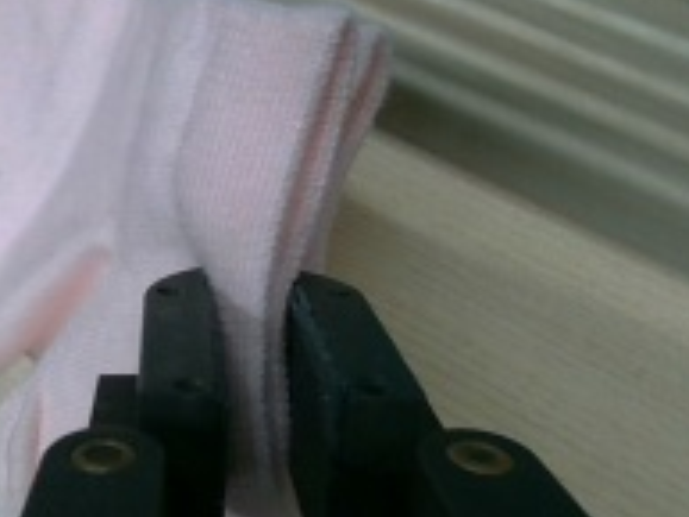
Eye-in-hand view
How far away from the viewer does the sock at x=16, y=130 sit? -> 15.2 cm
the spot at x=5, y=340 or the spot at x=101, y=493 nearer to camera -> The spot at x=101, y=493
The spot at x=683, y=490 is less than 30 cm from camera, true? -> Yes
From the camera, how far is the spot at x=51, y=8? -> 15.3 cm
